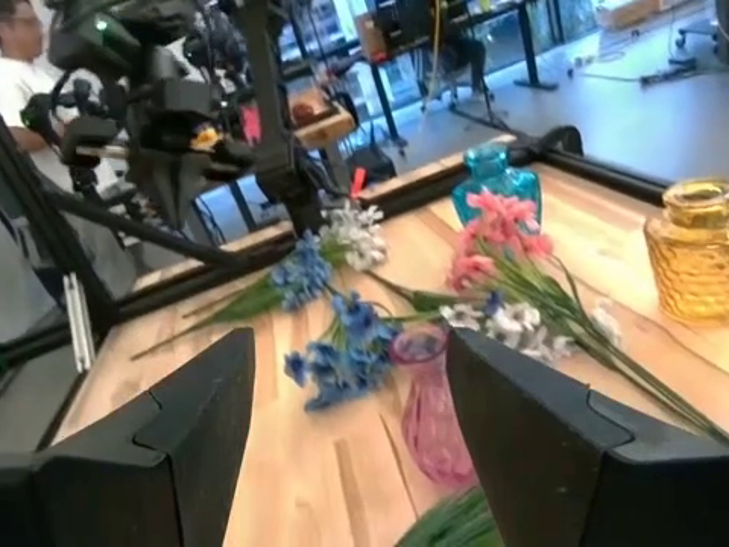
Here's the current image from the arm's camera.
Question: Between the blue blooms located at (334,342) and pixel (29,322), which is further from where the shot was taken?
Answer: pixel (29,322)

Question: How much farther into the scene does the pink vase located at (432,403) lie than pixel (465,401)? I need it in mm.
Answer: 211

Question: What's the z-distance of pixel (163,87) from the camera? I need it in mm.
Answer: 436

Question: What's the camera depth reading for pixel (665,173)? I need it in mm.
Answer: 2343

Question: camera distance: pixel (37,301) less than pixel (377,50)? Answer yes or no.
Answer: Yes

Question: what's the real distance the pink vase located at (432,403) to the blue blooms located at (334,342)
I need it in mm.
Answer: 195

Question: Could you tell me how far apart pixel (377,50) and pixel (665,173) really are? I need it in mm.
Answer: 2449

Question: What's the z-distance of pixel (682,414) from the camera? I need it in mm.
Answer: 340

